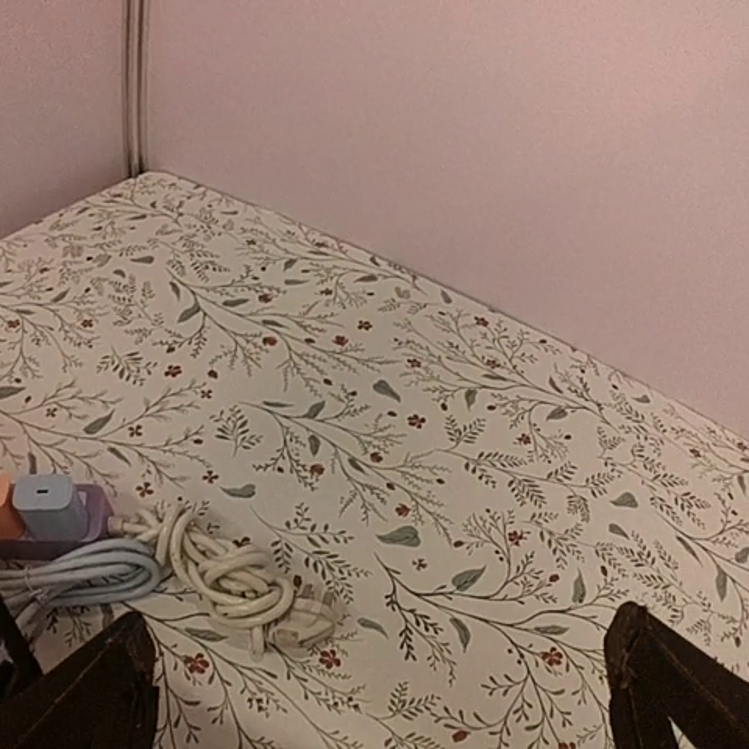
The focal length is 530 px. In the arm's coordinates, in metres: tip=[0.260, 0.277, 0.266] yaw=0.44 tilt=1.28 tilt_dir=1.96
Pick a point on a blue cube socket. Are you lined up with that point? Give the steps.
Blue cube socket: pixel (50, 507)
Going straight down, the gripper lands: below the image
Gap right in the image ≈ -0.178 m
Gap up in the image ≈ 0.122 m
Image right, in the arm's axes = (cos(yaw), sin(yaw)) = (cos(0.44), sin(0.44)) = (0.905, 0.426)
Image up, in the arm's axes = (-sin(yaw), cos(yaw)) = (-0.426, 0.905)
Move = gap right · image right + gap up · image up = -0.178 · (0.905, 0.426) + 0.122 · (-0.426, 0.905) = (-0.213, 0.035) m
Goal = tip + move = (0.260, 0.277) + (-0.213, 0.035) = (0.047, 0.312) m
Distance to move = √((-0.213)² + 0.035²) = 0.216 m
Lined up (within 0.02 m)? 0.216 ≥ 0.02, so no
